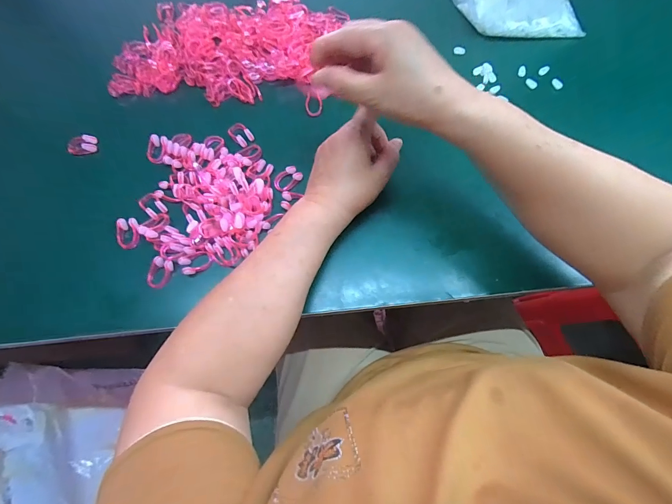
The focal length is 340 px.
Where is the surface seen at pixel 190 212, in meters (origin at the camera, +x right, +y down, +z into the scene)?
(-0.172, -0.047, 0.403)

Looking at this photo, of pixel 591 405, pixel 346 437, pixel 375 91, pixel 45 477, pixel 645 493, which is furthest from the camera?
pixel 45 477

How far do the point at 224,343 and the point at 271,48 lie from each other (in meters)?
0.409

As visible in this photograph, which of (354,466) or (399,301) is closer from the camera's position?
(354,466)

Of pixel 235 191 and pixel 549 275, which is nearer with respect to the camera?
pixel 235 191

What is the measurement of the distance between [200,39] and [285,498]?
559 millimetres

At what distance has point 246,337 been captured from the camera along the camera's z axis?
0.301 m

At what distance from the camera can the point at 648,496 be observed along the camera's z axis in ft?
0.494

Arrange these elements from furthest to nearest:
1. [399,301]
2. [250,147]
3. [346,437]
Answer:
1. [250,147]
2. [399,301]
3. [346,437]

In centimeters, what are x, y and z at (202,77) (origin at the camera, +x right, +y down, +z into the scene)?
(-18.6, -24.3, 47.3)

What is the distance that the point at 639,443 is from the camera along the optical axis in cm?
17.0

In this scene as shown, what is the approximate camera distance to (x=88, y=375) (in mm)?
766

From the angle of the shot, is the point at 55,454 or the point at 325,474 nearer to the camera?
the point at 325,474

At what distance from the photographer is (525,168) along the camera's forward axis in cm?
28.4

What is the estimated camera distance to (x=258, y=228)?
1.289ft

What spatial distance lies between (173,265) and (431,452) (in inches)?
12.49

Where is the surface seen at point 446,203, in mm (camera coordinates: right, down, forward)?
(132, -58, 407)

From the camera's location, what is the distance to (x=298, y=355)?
487 millimetres

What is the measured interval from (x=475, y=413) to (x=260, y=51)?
50.4 cm

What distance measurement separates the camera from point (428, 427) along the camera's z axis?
0.785ft

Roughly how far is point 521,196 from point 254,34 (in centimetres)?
41.9

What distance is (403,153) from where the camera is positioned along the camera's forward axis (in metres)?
0.405

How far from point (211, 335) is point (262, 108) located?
33.0 cm
